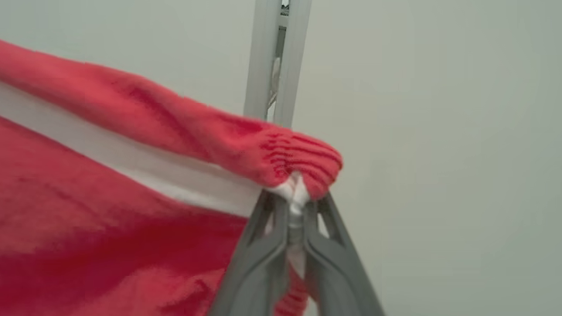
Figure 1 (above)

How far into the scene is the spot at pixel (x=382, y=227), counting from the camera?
~58.6 centimetres.
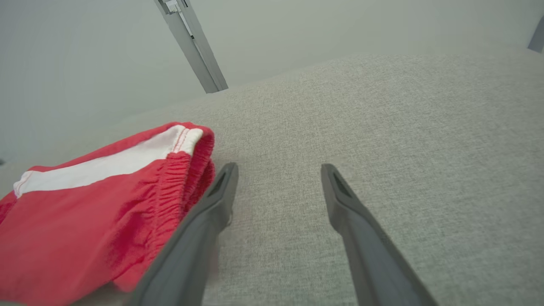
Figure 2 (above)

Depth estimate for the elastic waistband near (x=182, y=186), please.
~13.7 centimetres.
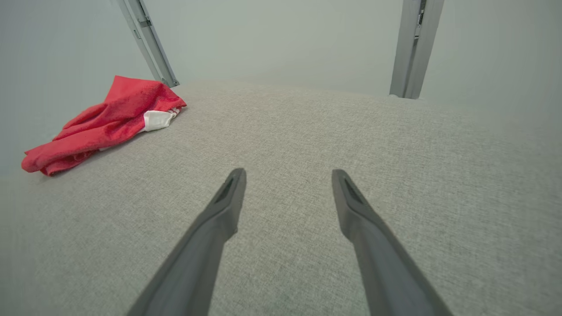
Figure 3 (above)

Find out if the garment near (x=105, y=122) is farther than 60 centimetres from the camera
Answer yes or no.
No.
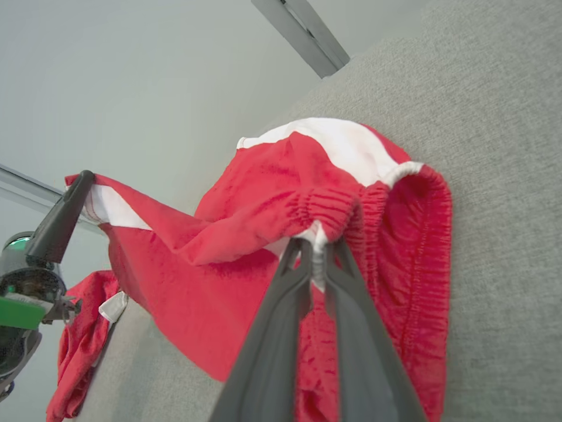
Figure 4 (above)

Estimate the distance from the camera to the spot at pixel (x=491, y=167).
~13.0 centimetres.
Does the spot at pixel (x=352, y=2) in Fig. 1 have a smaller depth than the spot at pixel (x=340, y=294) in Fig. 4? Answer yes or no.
No.
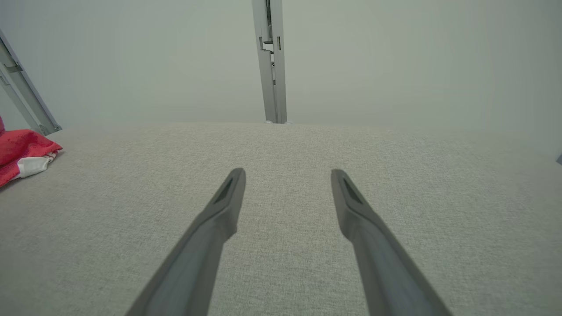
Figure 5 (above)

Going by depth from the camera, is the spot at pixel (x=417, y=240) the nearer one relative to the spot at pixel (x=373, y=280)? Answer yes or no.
No.
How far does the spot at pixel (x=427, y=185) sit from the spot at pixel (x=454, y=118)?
~54.0 centimetres.
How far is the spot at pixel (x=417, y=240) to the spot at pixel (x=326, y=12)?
~57.6 centimetres.
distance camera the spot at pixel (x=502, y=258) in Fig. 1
~54.6 centimetres.
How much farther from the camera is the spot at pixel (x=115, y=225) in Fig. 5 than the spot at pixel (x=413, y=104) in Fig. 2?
3.9 centimetres.
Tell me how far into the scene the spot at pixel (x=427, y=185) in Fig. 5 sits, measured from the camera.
~26.2 centimetres.
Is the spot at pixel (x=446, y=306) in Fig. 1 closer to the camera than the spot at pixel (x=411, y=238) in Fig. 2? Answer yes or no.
No.
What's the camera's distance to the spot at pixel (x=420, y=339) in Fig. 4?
~11.8 centimetres.
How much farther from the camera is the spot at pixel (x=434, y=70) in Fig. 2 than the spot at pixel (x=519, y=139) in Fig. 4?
10.5 centimetres.
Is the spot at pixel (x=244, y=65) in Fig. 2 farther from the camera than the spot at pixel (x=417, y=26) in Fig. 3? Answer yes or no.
Yes.
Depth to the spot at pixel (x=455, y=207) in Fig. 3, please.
~15.9 centimetres.
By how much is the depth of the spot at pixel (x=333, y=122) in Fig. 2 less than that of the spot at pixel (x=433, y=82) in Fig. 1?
30.7 centimetres.
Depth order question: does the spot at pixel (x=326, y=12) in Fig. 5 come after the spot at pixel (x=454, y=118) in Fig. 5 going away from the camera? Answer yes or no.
No.
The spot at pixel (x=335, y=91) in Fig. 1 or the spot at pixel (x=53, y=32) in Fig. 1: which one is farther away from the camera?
The spot at pixel (x=53, y=32) in Fig. 1.
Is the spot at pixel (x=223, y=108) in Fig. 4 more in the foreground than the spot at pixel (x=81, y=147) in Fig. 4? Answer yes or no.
Yes.
